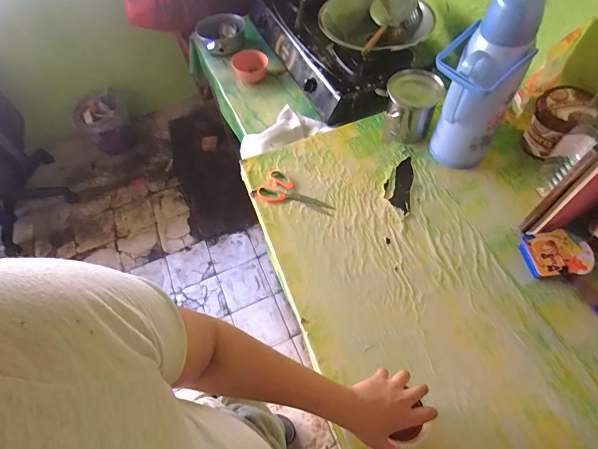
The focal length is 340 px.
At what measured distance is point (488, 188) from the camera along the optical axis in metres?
0.85

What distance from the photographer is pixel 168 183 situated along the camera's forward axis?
1985 mm

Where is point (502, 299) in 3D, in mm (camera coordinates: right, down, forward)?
(422, 155, 716)

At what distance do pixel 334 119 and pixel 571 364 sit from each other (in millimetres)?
829

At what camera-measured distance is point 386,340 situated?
2.239 feet

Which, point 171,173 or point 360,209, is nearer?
point 360,209

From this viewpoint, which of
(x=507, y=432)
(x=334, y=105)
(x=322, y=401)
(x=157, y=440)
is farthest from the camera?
(x=334, y=105)

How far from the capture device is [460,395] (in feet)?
2.08

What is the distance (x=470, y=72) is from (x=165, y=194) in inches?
67.33

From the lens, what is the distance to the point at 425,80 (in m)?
0.86

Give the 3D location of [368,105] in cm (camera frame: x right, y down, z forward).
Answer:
(21.5, -36.8, 106.3)

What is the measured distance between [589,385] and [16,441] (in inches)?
32.45

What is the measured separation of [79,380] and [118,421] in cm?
2.6

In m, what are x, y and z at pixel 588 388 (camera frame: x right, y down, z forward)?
(0.518, 0.294, 0.616)

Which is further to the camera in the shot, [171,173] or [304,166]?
[171,173]

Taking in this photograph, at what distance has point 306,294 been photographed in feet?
2.44

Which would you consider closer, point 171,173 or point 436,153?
point 436,153

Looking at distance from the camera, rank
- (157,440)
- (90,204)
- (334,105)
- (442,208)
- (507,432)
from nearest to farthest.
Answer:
(157,440) < (507,432) < (442,208) < (334,105) < (90,204)

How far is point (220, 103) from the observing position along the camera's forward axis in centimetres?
131.8

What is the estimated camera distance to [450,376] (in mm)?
650

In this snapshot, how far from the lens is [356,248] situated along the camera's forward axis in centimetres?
79.1

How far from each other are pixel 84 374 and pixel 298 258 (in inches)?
25.68

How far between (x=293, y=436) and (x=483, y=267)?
2.947ft
